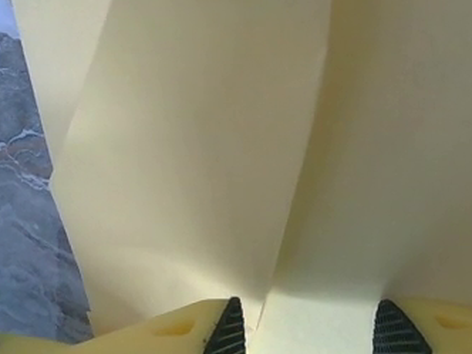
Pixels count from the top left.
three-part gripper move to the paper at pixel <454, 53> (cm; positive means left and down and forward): [-1.7, -4.8, -0.2]
